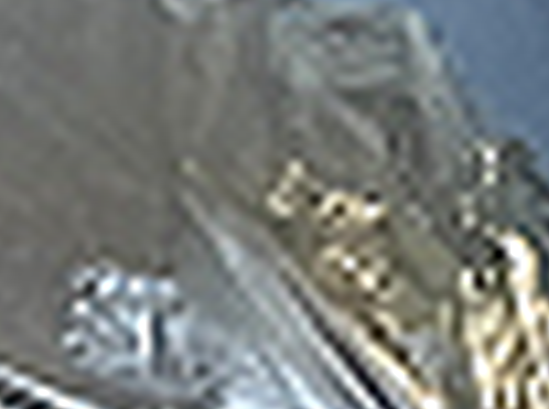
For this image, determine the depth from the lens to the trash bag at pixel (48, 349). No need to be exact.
0.14 m.
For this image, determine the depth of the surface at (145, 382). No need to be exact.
0.14 m.
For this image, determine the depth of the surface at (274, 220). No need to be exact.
0.16 m.
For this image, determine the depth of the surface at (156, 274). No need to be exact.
0.15 m.
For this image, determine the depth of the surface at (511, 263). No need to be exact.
0.17 m.
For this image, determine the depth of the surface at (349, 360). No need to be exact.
0.14 m.
